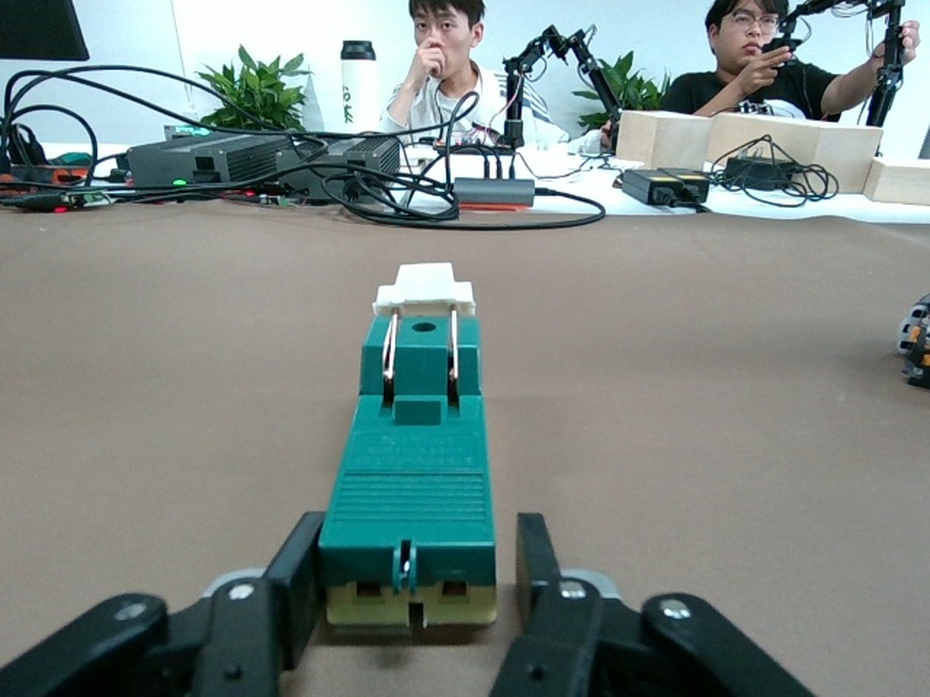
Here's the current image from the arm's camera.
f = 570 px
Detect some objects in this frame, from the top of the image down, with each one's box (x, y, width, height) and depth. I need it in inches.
- white bottle: [340, 41, 41, 91], 42.3 in
- light wooden block: [616, 110, 96, 60], 37.6 in
- light wooden block: [706, 113, 176, 80], 31.7 in
- black power adapter: [722, 157, 73, 35], 32.5 in
- light wooden block: [863, 158, 67, 47], 30.5 in

